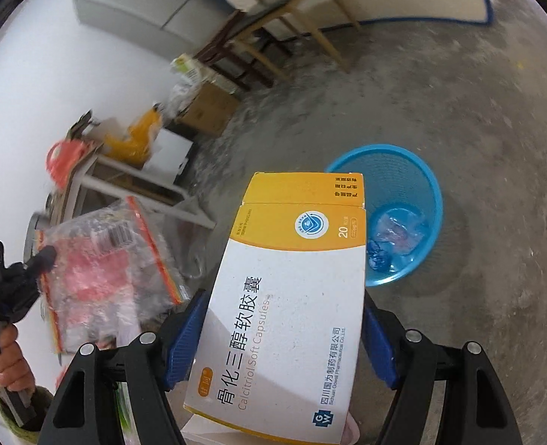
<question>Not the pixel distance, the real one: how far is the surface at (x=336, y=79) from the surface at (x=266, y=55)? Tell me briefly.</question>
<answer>About 34.9 inches apart.</answer>
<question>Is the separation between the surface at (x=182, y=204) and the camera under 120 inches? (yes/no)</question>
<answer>yes</answer>
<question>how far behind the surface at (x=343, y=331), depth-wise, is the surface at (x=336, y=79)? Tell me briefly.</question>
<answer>Something like 28.5 inches.</answer>
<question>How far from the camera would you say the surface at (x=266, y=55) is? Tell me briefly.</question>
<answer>The camera is 53.6 inches from the surface at (x=266, y=55).</answer>
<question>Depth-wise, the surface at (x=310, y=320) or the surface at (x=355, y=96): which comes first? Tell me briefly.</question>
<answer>I'd say the surface at (x=310, y=320).</answer>
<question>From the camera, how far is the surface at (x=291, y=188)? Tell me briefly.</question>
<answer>The depth is 5.0 inches.</answer>
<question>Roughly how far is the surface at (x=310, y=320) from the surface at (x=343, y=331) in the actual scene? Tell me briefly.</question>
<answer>That's roughly 0.6 inches.</answer>
